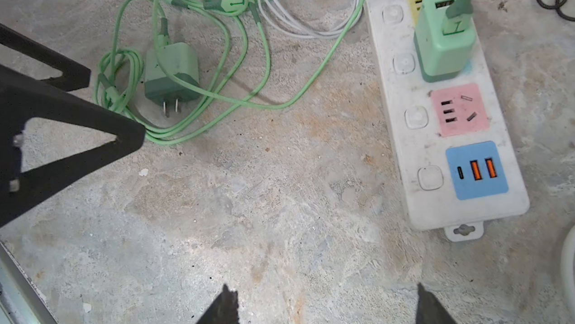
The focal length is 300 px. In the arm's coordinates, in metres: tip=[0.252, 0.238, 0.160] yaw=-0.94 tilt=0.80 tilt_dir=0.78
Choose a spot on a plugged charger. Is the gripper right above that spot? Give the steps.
Plugged charger: pixel (444, 45)
Where the gripper would land: (350, 271)
Error right in the image: about 0.068 m
Error up in the image: about 0.126 m
Image right, in the arm's axes = (cos(yaw), sin(yaw)) = (cos(-0.94), sin(-0.94)) = (0.590, -0.808)
Image up, in the arm's axes = (-sin(yaw), cos(yaw)) = (0.808, 0.590)
Move = error right * image right + error up * image up = 0.068 * (0.590, -0.808) + 0.126 * (0.808, 0.590) = (0.142, 0.019) m
Target = tip + move = (0.252, 0.238) + (0.142, 0.019) = (0.394, 0.257) m
Length of the move = sqrt(0.142^2 + 0.019^2) = 0.143 m
Lined up (within 0.02 m)? 0.143 >= 0.02, so no
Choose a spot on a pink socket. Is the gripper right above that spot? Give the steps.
Pink socket: pixel (461, 111)
Where the gripper would land: (350, 271)
Error right in the image: about 0.086 m
Error up in the image: about 0.103 m
Image right, in the arm's axes = (cos(yaw), sin(yaw)) = (cos(-0.94), sin(-0.94)) = (0.590, -0.808)
Image up, in the arm's axes = (-sin(yaw), cos(yaw)) = (0.808, 0.590)
Move = error right * image right + error up * image up = 0.086 * (0.590, -0.808) + 0.103 * (0.808, 0.590) = (0.134, -0.009) m
Target = tip + move = (0.252, 0.238) + (0.134, -0.009) = (0.386, 0.229) m
Length of the move = sqrt(0.134^2 + (-0.009)^2) = 0.134 m
Lined up (within 0.02 m)? 0.134 >= 0.02, so no
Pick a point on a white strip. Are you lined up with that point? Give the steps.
White strip: pixel (392, 92)
Where the gripper would land: (350, 271)
Error right in the image: about 0.038 m
Error up in the image: about 0.120 m
Image right, in the arm's axes = (cos(yaw), sin(yaw)) = (cos(-0.94), sin(-0.94)) = (0.590, -0.808)
Image up, in the arm's axes = (-sin(yaw), cos(yaw)) = (0.808, 0.590)
Move = error right * image right + error up * image up = 0.038 * (0.590, -0.808) + 0.120 * (0.808, 0.590) = (0.119, 0.040) m
Target = tip + move = (0.252, 0.238) + (0.119, 0.040) = (0.371, 0.278) m
Length of the move = sqrt(0.119^2 + 0.040^2) = 0.126 m
Lined up (within 0.02 m)? 0.126 >= 0.02, so no
